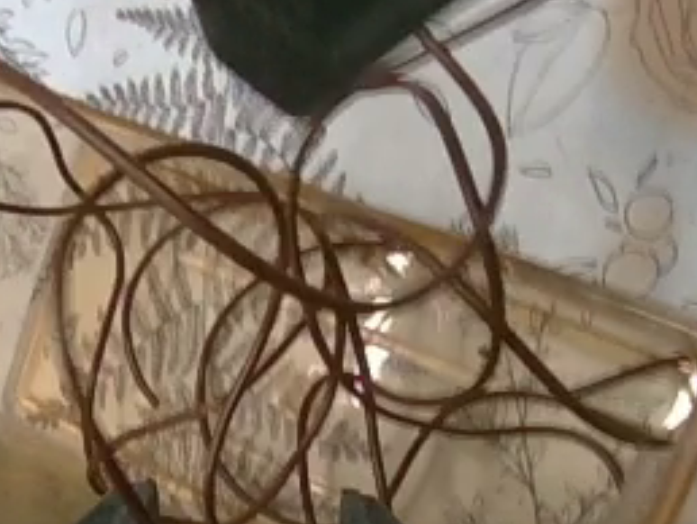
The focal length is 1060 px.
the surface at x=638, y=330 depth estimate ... 186mm
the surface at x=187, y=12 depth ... 235mm
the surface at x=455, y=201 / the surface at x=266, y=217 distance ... 41mm
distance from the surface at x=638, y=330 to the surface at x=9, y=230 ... 149mm
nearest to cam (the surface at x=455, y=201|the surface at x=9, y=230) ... The surface at x=455, y=201
